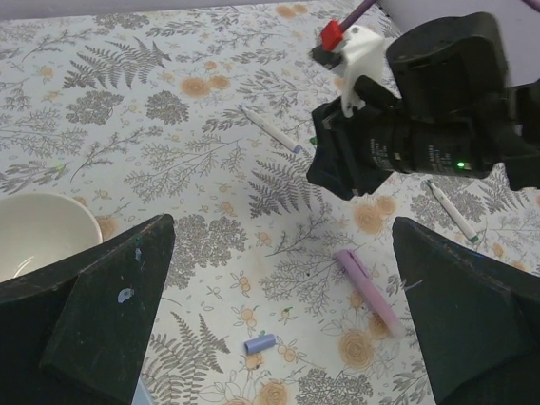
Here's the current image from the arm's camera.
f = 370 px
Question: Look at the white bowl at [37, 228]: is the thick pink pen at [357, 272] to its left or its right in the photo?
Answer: right

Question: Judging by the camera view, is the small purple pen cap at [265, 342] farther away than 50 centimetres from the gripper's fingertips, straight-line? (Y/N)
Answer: N.

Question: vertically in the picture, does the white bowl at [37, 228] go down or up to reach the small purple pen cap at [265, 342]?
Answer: down

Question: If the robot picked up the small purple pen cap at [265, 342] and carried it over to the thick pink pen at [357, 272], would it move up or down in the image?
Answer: up

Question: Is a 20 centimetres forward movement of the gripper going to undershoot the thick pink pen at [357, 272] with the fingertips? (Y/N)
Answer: N.

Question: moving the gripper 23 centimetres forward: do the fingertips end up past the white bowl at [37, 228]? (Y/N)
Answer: Y.

